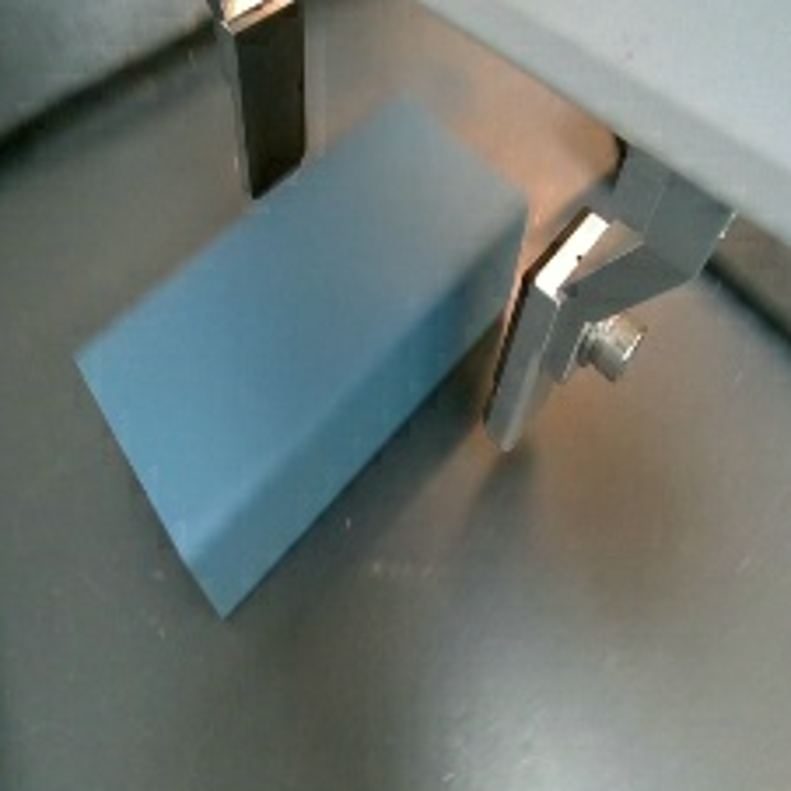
Looking at this picture, how long is the block?
[A] 4 inches
[B] 2 inches
-> A
